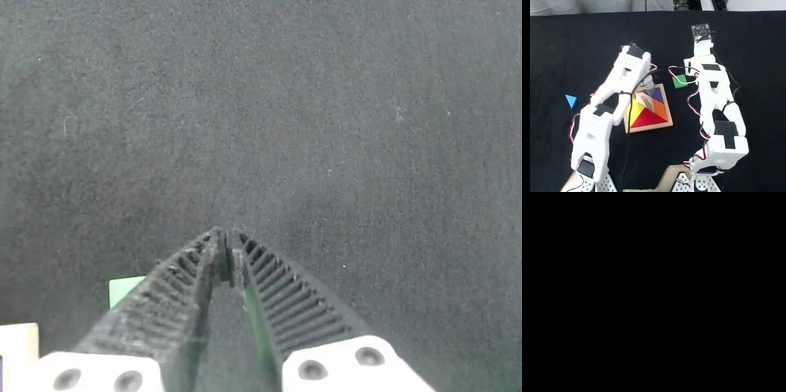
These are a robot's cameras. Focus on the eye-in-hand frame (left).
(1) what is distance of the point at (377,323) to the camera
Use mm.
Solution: 174
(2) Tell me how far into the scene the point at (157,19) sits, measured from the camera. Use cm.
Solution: 18.8
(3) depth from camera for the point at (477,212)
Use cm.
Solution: 18.7
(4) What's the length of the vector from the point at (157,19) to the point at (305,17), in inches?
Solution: 3.0
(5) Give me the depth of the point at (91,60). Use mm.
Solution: 181
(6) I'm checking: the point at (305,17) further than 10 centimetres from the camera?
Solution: yes
